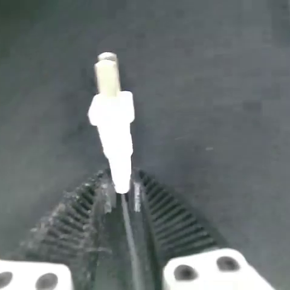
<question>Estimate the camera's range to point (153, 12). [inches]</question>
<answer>4.2 inches</answer>
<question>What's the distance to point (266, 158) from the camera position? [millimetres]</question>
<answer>142 millimetres</answer>
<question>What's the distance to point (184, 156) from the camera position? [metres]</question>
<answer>0.133 metres</answer>
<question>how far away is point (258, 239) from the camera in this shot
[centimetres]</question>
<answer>16.1 centimetres</answer>
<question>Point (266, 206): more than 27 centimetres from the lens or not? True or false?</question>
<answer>False</answer>
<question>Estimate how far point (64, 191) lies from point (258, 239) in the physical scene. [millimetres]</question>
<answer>113 millimetres</answer>
